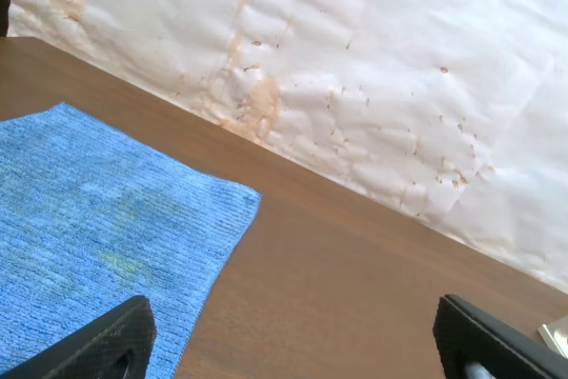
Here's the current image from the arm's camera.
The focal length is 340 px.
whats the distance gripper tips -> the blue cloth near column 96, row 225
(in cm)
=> Roughly 28.2 cm.
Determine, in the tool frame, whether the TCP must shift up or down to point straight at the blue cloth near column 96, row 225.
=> Down.
